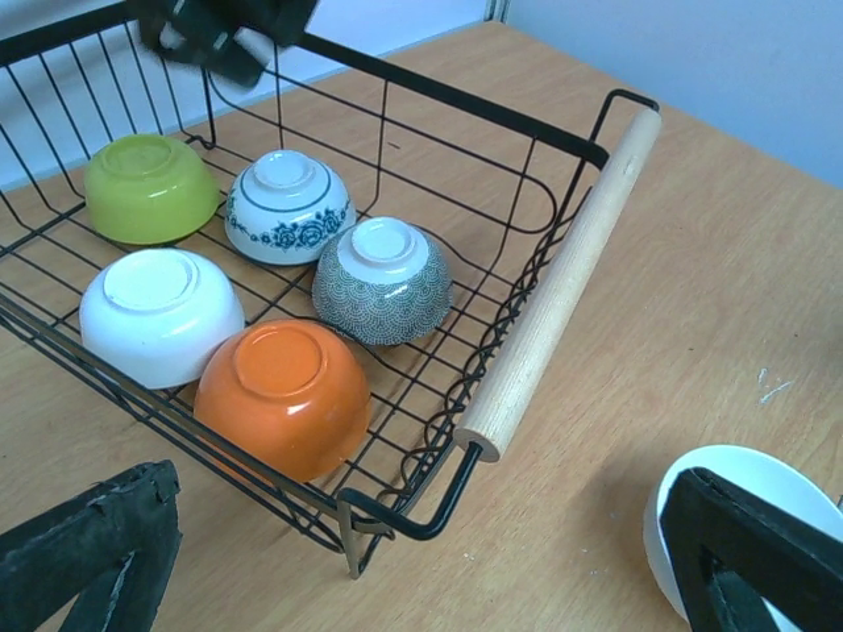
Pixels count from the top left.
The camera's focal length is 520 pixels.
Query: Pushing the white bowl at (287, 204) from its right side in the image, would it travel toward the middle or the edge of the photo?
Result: the edge
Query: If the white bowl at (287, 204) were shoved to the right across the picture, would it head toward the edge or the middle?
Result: the middle
